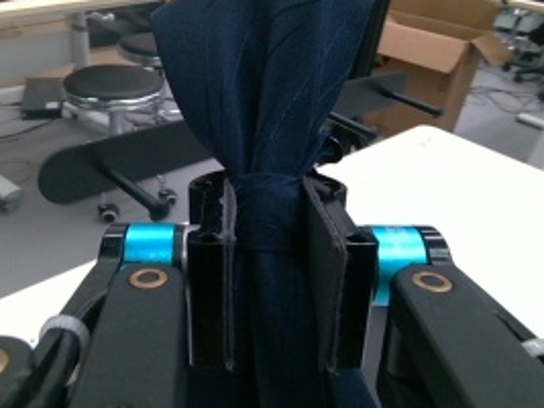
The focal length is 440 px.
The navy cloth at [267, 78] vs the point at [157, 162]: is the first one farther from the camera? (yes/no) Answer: No
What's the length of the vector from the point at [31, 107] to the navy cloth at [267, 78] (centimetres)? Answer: Best guess: 228.7 centimetres.
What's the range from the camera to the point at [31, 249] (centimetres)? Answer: 129.1 centimetres, roughly.
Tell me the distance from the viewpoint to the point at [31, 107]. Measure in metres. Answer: Roughly 2.004 metres from the viewpoint.
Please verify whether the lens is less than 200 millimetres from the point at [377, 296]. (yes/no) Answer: Yes
